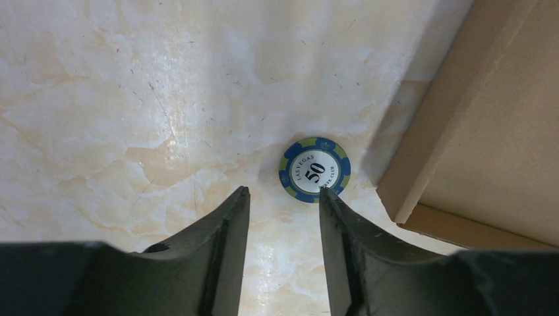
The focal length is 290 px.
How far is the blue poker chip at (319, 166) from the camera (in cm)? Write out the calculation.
Real span: about 3.9 cm
Opposite edges: (281, 183), (346, 155)
Apparent span = sqrt((346 - 281)^2 + (183 - 155)^2) = 71 px
Distance = focal length * real span / apparent span = 290 * 3.9 / 71 = 15.9 cm
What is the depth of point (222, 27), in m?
0.133
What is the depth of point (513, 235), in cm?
16.9
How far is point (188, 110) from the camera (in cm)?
15.0
